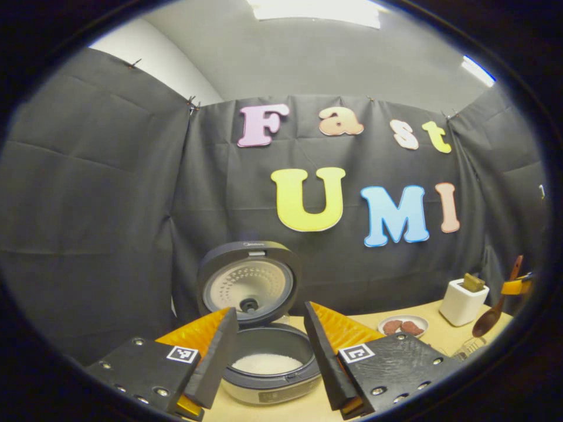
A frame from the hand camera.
i need the depth for point (160, 96)
In inches, please.

30.5 inches

i need the depth for point (267, 88)
In inches, please.

86.6 inches

i need the depth for point (221, 157)
In inches, please.

37.7 inches

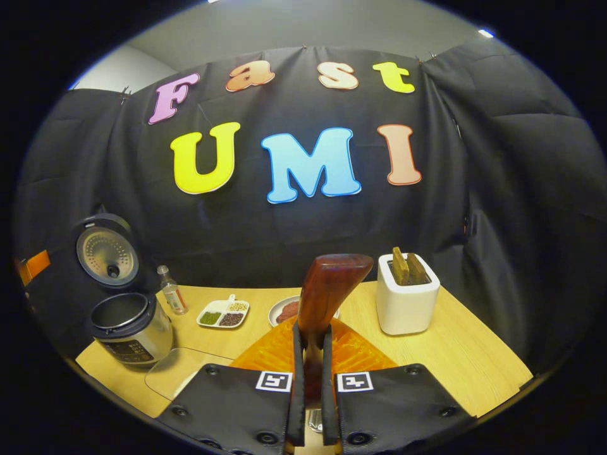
i need the depth for point (310, 285)
In inches, please.

3.8 inches

i need the depth for point (270, 151)
In inches, please.

29.9 inches

i need the depth for the plate at (274, 316)
In inches, please.

21.5 inches

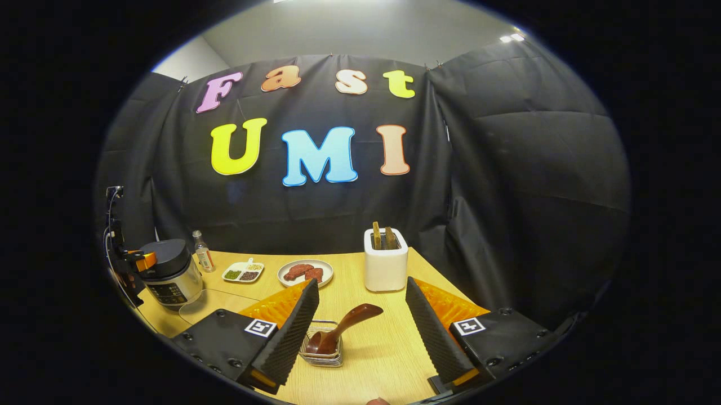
i need the depth for the wooden spoon at (343, 326)
In inches, please.

8.2 inches

i need the depth for the white holder at (386, 261)
In inches, please.

17.9 inches

i need the depth for point (368, 189)
In inches, please.

36.4 inches

